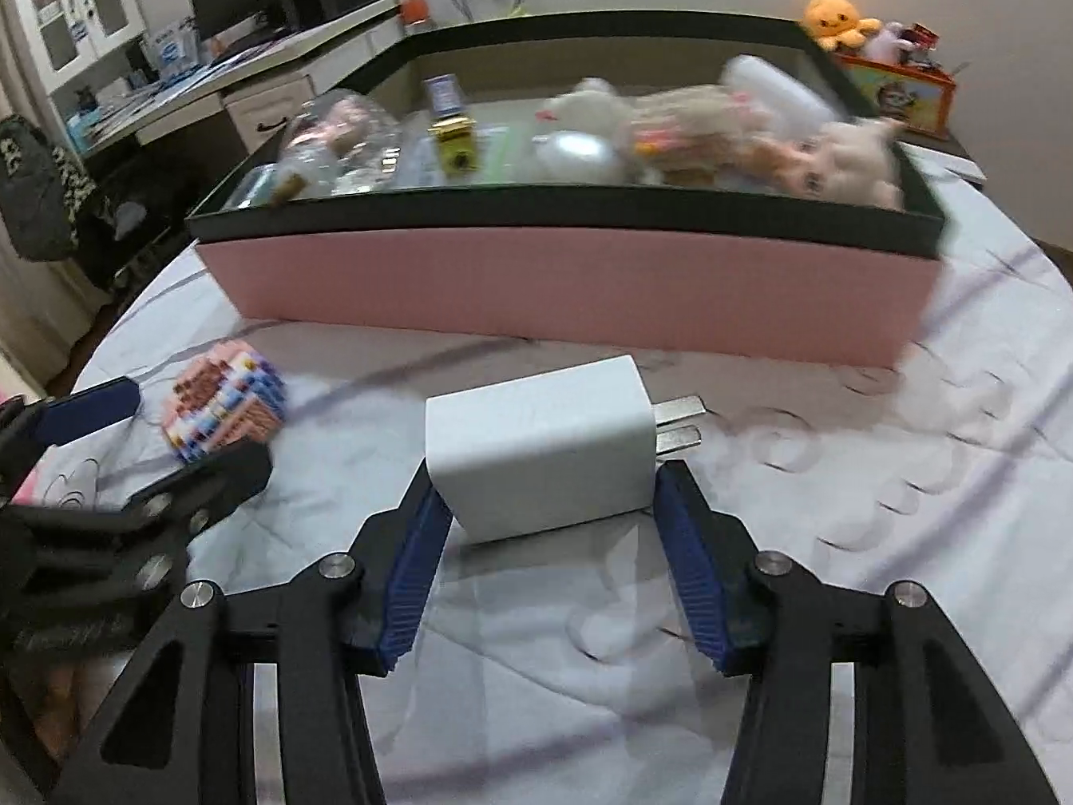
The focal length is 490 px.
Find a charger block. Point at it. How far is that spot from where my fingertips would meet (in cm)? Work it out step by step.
Where the fingertips would meet: at (554, 484), depth ≈ 12.9 cm
Charger block: at (558, 449), depth ≈ 9.8 cm
Forward = object depth - fingertip depth = 9.8 - 12.9 = -3.1 cm
Right of the fingertips ≈ 0.1 cm
Down from the fingertips ≈ -1.6 cm
Total distance = √(forward² + right² + down²) = √((-3.1)² + 0.1² + (-1.6)²) = 3.5 cm
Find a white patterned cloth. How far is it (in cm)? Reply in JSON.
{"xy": [961, 442], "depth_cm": 11.0}
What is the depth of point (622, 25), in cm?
26.8
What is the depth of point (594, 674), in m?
0.09
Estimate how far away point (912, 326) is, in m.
0.12
